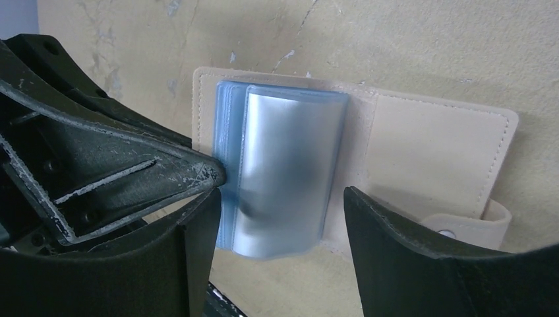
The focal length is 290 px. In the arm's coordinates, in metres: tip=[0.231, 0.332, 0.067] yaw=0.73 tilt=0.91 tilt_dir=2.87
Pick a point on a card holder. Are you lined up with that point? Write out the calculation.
Card holder: at (278, 125)
Spot straight below the gripper: (281, 192)
Gap right in the image ≈ 0.006 m
Gap up in the image ≈ 0.035 m
Image right, in the arm's axes = (cos(yaw), sin(yaw)) = (cos(0.73), sin(0.73)) = (0.745, 0.667)
Image up, in the arm's axes = (-sin(yaw), cos(yaw)) = (-0.667, 0.745)
Move = gap right * image right + gap up * image up = 0.006 * (0.745, 0.667) + 0.035 * (-0.667, 0.745) = (-0.019, 0.030) m
New position = tip + move = (0.231, 0.332) + (-0.019, 0.030) = (0.212, 0.362) m
Distance to move = sqrt((-0.019)^2 + 0.030^2) = 0.036 m
Lined up (within 0.02 m)? 0.036 >= 0.02, so no
